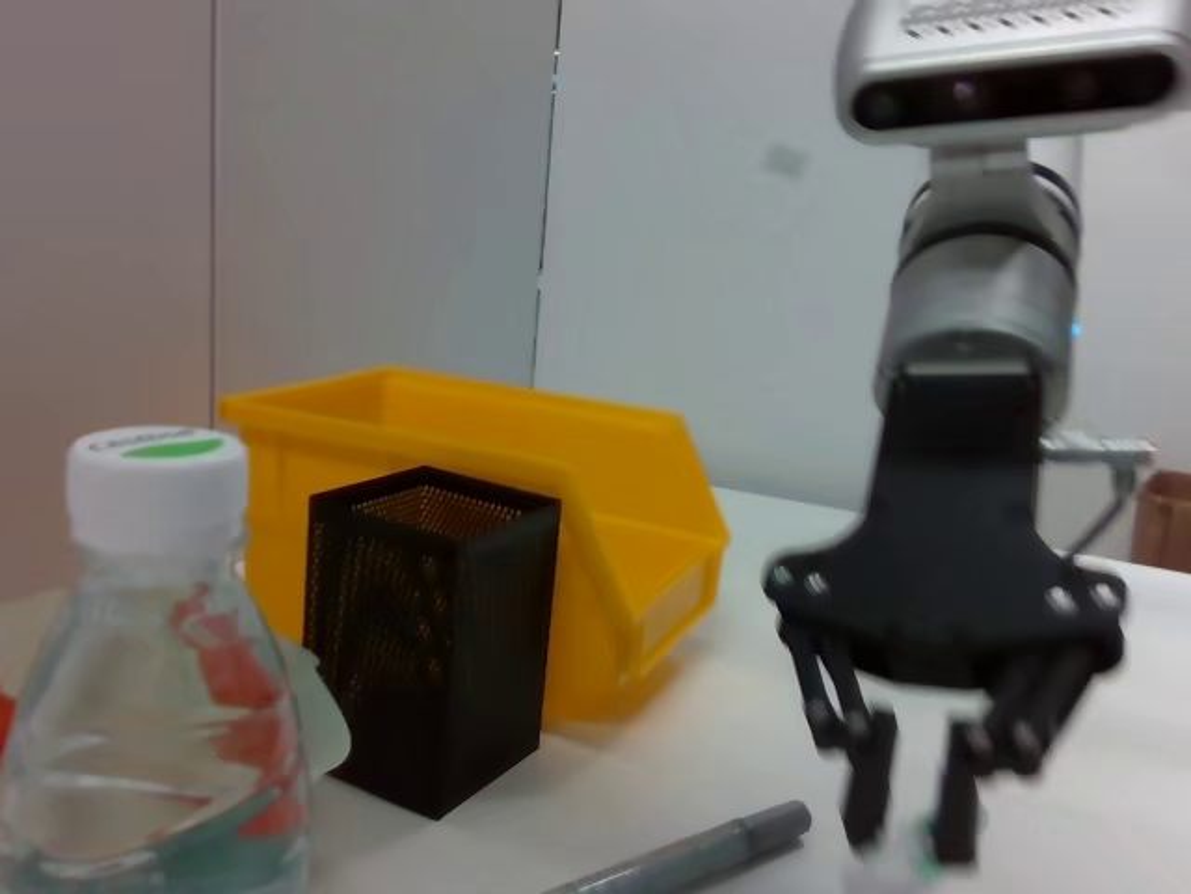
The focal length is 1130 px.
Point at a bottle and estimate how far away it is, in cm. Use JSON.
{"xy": [147, 719], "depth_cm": 20.2}
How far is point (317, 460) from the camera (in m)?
0.519
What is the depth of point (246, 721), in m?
0.216
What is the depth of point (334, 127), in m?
0.682
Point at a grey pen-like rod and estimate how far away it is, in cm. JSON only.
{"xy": [687, 857], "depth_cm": 39.2}
